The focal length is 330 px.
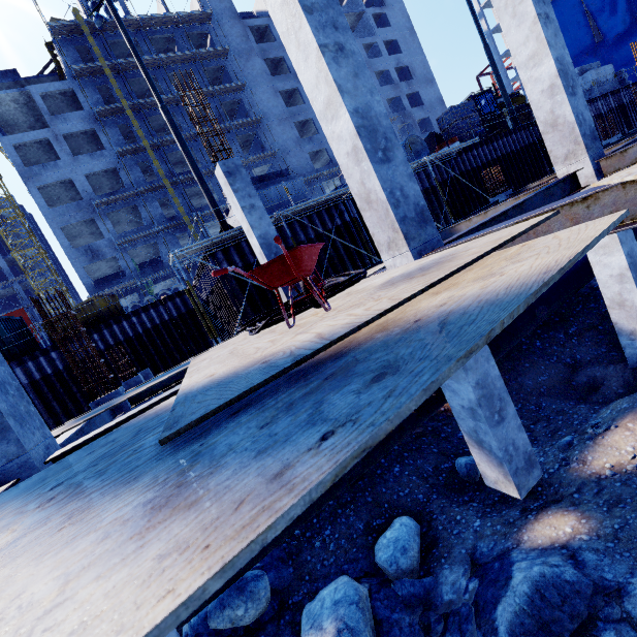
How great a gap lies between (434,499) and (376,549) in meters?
1.71

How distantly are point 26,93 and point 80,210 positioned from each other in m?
11.6

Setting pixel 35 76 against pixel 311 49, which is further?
pixel 35 76

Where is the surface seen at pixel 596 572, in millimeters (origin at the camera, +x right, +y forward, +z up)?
(3176, 3725, -2905)

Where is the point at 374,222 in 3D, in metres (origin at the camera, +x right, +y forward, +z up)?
(0.80, 4.71, 1.36)

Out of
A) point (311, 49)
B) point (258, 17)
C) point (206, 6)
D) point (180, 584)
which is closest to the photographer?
point (180, 584)

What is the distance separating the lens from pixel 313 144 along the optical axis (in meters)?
42.3

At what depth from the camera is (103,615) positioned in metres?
0.52

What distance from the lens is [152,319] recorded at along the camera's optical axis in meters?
18.9

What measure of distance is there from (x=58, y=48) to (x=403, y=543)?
47.2m

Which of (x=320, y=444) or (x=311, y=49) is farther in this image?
(x=311, y=49)

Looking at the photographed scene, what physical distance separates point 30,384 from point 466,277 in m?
21.2

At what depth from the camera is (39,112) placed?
110 feet

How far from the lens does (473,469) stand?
21.4ft

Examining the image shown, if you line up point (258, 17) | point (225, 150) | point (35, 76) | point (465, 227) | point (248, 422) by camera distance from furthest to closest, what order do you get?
point (258, 17)
point (35, 76)
point (465, 227)
point (225, 150)
point (248, 422)

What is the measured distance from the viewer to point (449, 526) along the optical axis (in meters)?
5.69

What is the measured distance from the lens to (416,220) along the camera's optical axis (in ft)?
14.7

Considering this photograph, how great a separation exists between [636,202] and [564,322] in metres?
8.52

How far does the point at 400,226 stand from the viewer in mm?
4352

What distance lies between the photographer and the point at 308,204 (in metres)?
12.6

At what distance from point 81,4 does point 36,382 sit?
129 feet

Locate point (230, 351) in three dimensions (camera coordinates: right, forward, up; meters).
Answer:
(-0.88, 3.34, -0.34)

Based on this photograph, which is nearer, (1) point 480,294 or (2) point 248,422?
(2) point 248,422
